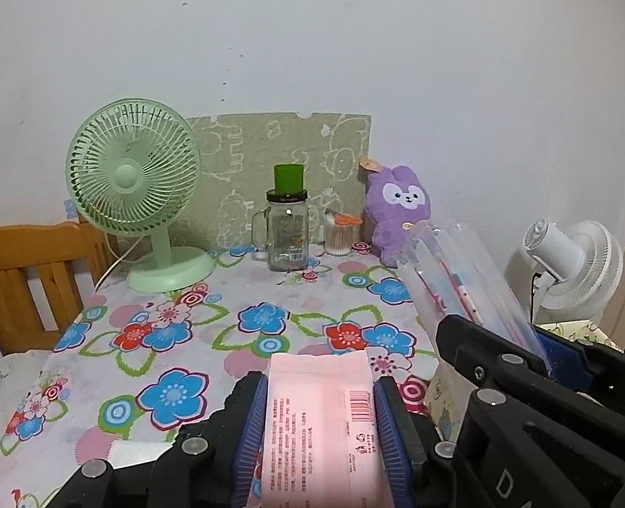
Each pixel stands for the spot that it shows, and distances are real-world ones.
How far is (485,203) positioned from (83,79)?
3.212 ft

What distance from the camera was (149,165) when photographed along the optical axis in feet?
1.429

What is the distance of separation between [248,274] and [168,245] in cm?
15.9

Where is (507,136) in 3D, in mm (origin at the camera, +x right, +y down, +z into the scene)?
(482, -310, 729)

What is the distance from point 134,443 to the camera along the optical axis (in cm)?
23.9

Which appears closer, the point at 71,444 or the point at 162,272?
the point at 71,444

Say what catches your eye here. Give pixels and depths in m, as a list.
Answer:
- small cotton-swab jar [339, 236]: 0.677 m
- green cap [289, 177]: 0.572 m
- flat pink packet [323, 462]: 0.093 m
- green fan [136, 194]: 0.443 m
- flowered tablecloth [181, 327]: 0.450 m
- purple plush [395, 207]: 0.644 m

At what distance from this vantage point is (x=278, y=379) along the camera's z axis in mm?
119

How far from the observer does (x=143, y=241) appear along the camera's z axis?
2.275 ft

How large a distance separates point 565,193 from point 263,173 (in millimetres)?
856

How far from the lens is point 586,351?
9.2cm

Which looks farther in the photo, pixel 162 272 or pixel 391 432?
pixel 162 272

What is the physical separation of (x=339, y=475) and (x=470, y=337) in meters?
0.065

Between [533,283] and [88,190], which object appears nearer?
[88,190]

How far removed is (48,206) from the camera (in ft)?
2.012

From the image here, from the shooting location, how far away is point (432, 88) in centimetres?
66.8

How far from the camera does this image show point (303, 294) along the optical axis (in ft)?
1.782

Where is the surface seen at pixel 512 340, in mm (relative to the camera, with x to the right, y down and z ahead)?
(78, 32, 114)
